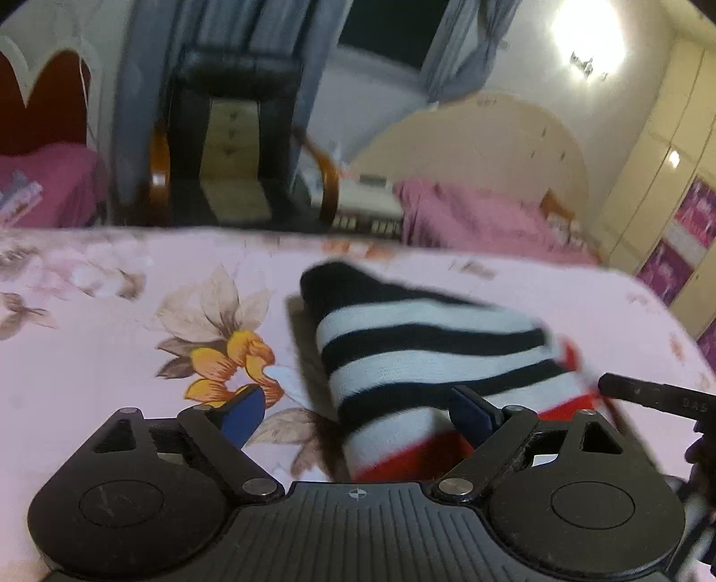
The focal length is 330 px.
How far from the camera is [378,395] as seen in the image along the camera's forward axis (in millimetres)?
158

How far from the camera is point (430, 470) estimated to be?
136mm

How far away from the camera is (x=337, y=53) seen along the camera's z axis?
1.134 m

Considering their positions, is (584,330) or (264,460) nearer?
(264,460)

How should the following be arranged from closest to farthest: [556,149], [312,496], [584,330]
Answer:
[312,496] → [584,330] → [556,149]

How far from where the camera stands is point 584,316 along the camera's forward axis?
1.296 ft

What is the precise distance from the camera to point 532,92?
4.537 ft

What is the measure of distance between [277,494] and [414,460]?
0.092 m

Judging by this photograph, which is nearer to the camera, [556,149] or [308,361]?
[308,361]

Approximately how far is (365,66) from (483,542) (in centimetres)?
162.8

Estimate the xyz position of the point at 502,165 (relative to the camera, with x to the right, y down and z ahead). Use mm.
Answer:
(828, -835, 1681)

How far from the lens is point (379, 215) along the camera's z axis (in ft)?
4.522

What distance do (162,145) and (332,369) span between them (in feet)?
2.987

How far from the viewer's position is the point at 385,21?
1.087 metres

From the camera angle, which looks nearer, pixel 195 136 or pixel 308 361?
pixel 308 361

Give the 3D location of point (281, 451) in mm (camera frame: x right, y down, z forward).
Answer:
(-40, 72, 160)

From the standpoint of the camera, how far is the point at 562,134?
5.302ft

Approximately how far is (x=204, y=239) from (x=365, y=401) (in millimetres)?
188

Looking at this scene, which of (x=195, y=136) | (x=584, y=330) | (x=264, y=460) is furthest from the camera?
(x=195, y=136)

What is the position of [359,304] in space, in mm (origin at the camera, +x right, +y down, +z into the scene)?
(0, -4, 200)

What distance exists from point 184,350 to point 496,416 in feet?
0.555

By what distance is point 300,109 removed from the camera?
1090 millimetres

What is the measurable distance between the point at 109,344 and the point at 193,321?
0.190 ft
